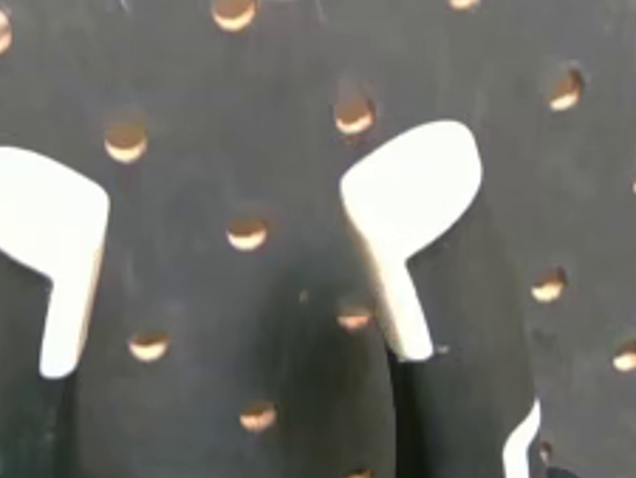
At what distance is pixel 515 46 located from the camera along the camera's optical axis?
10.8cm

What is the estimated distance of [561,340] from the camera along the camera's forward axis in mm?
127

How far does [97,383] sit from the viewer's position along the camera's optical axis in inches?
4.36

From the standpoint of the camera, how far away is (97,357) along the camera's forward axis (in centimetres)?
10.9

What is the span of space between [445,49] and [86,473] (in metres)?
0.068

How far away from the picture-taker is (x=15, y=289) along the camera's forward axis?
0.246ft

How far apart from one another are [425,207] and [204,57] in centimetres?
3.4

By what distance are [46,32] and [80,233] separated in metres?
0.028

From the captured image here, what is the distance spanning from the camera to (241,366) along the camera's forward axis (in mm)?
115

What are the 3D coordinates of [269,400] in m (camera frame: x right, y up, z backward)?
(-0.006, -0.020, -0.118)

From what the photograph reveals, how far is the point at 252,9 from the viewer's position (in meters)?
0.098

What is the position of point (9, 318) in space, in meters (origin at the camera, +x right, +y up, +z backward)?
(-0.026, -0.007, -0.075)

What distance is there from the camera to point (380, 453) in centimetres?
12.6

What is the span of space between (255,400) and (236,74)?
1.68 inches

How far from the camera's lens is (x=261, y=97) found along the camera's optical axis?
10.2cm

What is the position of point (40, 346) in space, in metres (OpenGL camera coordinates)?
(-0.023, -0.009, -0.076)
